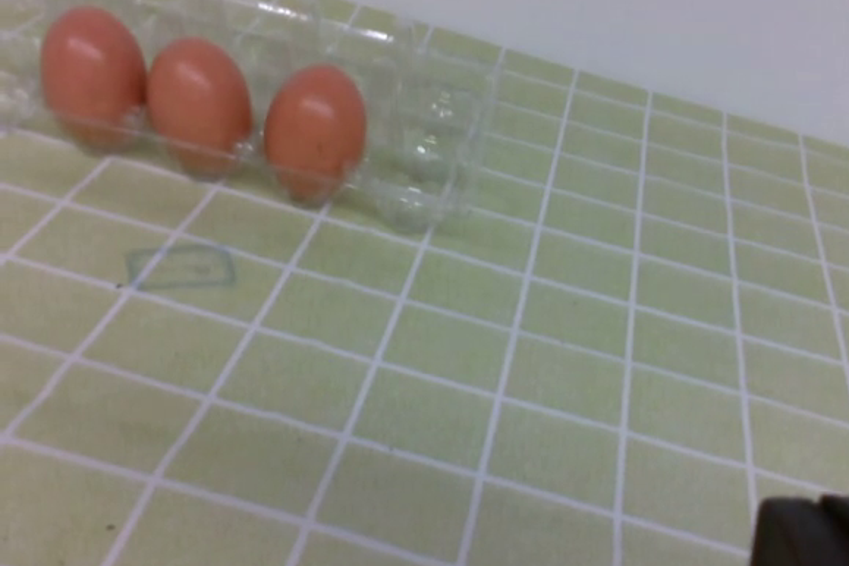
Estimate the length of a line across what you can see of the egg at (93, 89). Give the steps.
Physical span: about 5.9 cm
Edges: (93, 6), (93, 147)
Span in the image = 147 - 6 = 141 px
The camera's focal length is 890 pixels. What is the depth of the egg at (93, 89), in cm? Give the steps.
Depth = focal length * physical span / span in the image = 890 * 5.9 / 141 = 37.2 cm
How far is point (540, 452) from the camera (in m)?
0.32
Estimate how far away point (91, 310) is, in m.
0.33
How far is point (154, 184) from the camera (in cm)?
38.9
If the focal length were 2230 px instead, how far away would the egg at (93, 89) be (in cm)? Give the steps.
Depth = focal length * physical span / span in the image = 2230 * 5.9 / 141 = 93.3 cm
